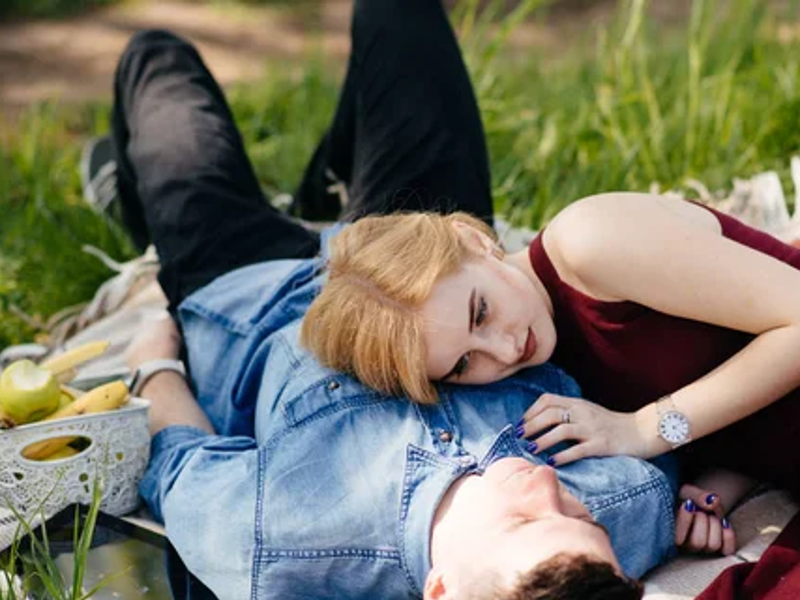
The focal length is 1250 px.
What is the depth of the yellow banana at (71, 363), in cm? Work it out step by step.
Edges: (50, 374), (107, 340)
True size: about 15.2 cm
Size in pixels = sqrt((107 - 50)^2 + (374 - 340)^2) = 66 px
Depth = focal length * true size / size in pixels = 1250 * 15.2 / 66 = 287.9 cm
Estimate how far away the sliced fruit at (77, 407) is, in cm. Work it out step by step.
Edges: (36, 461), (118, 380)
True size: about 24.3 cm
Size in pixels = sqrt((118 - 36)^2 + (461 - 380)^2) = 115 px
Depth = focal length * true size / size in pixels = 1250 * 24.3 / 115 = 264.1 cm
